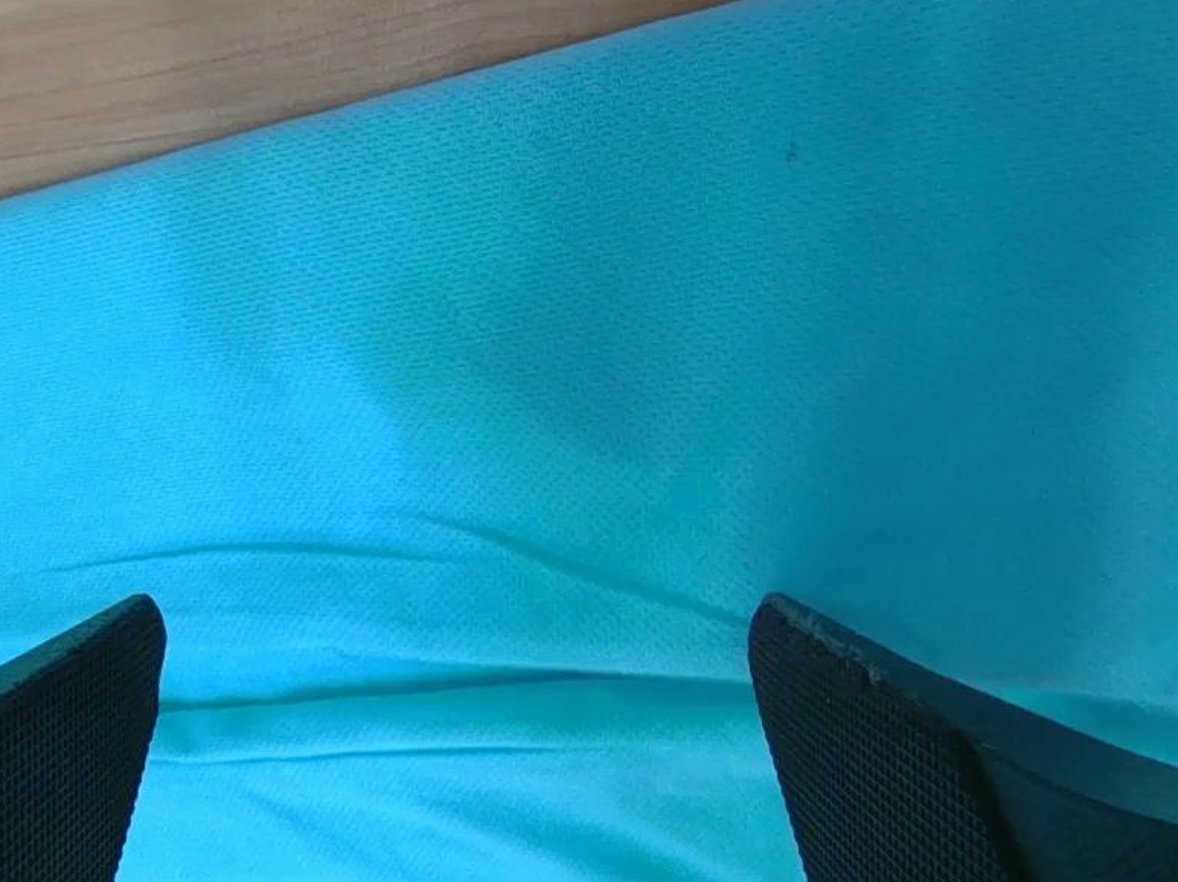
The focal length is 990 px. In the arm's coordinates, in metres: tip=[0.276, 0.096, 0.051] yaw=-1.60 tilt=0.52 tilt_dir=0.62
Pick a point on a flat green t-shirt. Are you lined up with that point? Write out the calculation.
Flat green t-shirt: at (649, 329)
Where the gripper would land: (541, 474)
Gap right in the image ≈ 0.019 m
Gap up in the image ≈ 0.032 m
Image right, in the arm's axes = (cos(yaw), sin(yaw)) = (cos(-1.60), sin(-1.60)) = (-0.029, -1.000)
Image up, in the arm's axes = (-sin(yaw), cos(yaw)) = (1.000, -0.029)
Move = gap right × image right + gap up × image up = 0.019 × (-0.029, -1.000) + 0.032 × (1.000, -0.029) = (0.031, -0.020) m
Goal = tip + move = (0.276, 0.096) + (0.031, -0.020) = (0.307, 0.076) m
Length of the move = √(0.031² + (-0.020)²) = 0.037 m
Lined up (within 0.02 m)? 0.037 ≥ 0.02, so no
